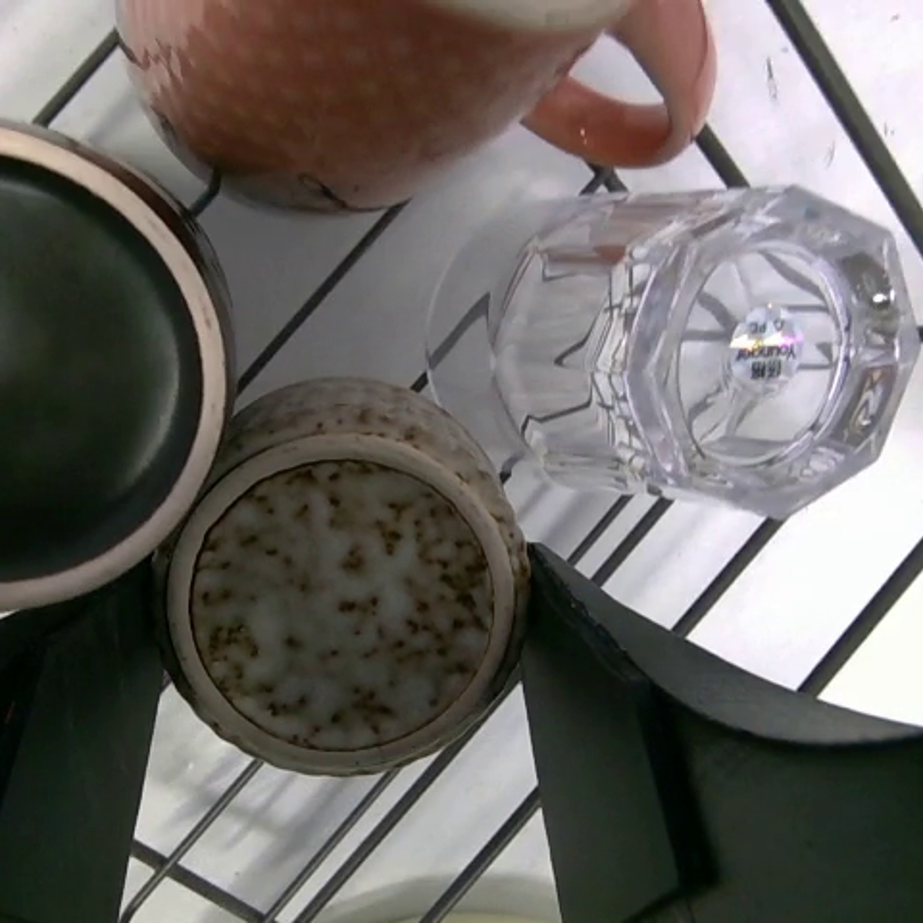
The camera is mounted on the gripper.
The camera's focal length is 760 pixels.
Q1. Approach-axis distance from fingertips to the pink mug near (324, 104), please. Tell me briefly.
A1. Approximately 1.2 centimetres.

Q2. The gripper needs to line up with the pink mug near (324, 104); what side-to-side move does that take? Tell me briefly.
A2. 0.1 centimetres left.

Q3. my fingertips and the speckled brown mug near (349, 577), less than 4.6 centimetres apart? Yes or no?
A3. Yes.

